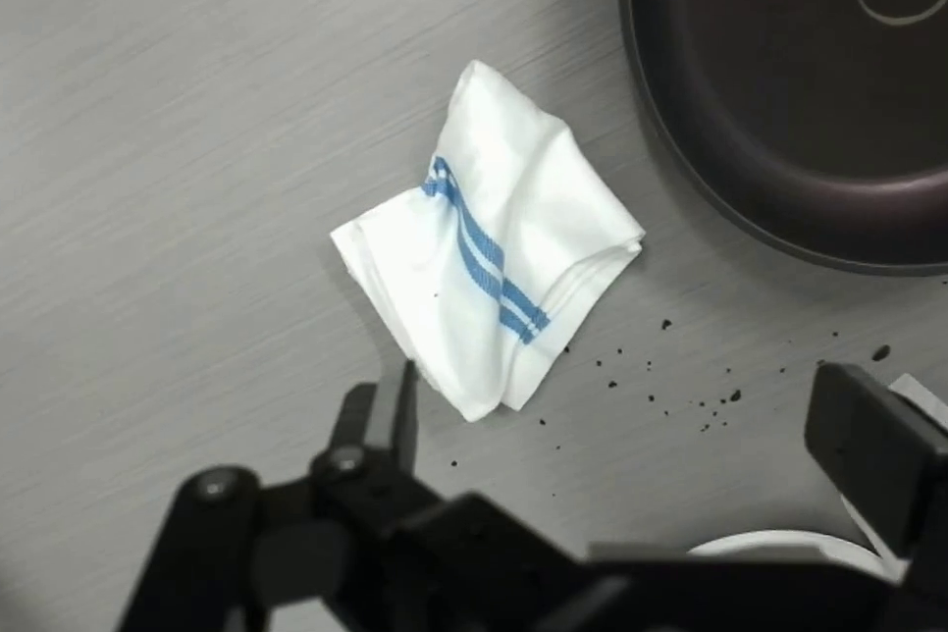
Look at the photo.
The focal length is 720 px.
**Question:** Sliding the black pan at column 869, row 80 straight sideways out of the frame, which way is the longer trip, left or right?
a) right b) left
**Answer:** b

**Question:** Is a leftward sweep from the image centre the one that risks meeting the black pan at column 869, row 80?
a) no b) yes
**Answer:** a

